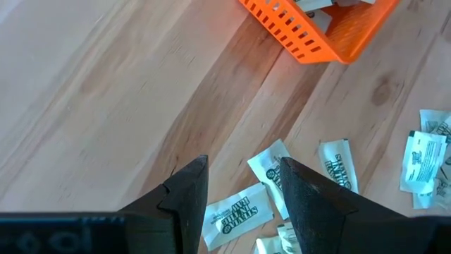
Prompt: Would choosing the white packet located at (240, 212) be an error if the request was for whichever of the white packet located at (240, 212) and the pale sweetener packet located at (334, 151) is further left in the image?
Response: no

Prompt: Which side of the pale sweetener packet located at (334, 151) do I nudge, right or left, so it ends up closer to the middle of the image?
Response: right

